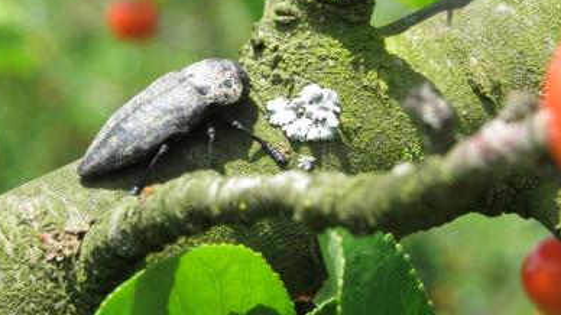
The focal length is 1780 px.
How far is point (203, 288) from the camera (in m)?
0.258
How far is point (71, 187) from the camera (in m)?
0.277
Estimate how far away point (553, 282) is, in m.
0.335
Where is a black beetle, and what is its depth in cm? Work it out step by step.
Pixel: (168, 117)
Edge pixels: (80, 164), (247, 77)
Size in the image = sqrt((247 - 80)^2 + (164 - 77)^2) = 188 px
Actual size ≈ 2.9 cm
Depth = focal length * actual size / size in the image = 1780 * 2.9 / 188 = 27.5 cm
